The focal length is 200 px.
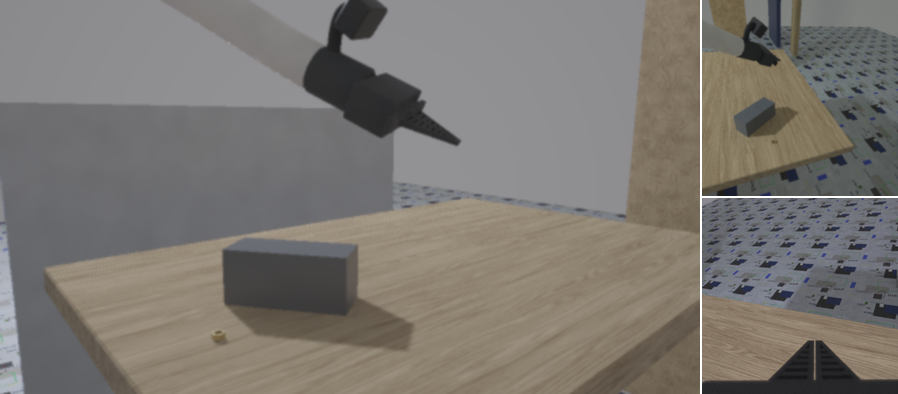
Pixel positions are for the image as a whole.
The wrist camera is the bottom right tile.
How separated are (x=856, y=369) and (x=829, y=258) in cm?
161.9

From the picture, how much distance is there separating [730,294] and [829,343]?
5.136 ft

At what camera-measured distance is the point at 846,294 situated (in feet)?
4.59

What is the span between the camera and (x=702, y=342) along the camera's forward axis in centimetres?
37.5

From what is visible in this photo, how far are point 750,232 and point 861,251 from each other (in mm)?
1640

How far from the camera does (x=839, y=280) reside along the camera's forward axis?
60.51 inches

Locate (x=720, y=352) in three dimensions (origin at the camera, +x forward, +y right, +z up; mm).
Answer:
(348, -128, -91)

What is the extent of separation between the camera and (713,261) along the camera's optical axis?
2324 millimetres

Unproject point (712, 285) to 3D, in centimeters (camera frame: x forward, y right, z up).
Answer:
(192.9, -78.6, 9.6)

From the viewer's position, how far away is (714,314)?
0.43 meters

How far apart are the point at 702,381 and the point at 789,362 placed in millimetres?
268

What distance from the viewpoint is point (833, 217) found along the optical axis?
252.9cm

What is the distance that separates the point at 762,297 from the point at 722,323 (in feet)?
3.99

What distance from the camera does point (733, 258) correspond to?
2.27 meters

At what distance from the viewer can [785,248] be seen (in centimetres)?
216.8

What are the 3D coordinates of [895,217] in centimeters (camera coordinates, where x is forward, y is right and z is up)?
(213.7, 104.4, 86.3)

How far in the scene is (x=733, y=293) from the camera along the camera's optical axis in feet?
5.74
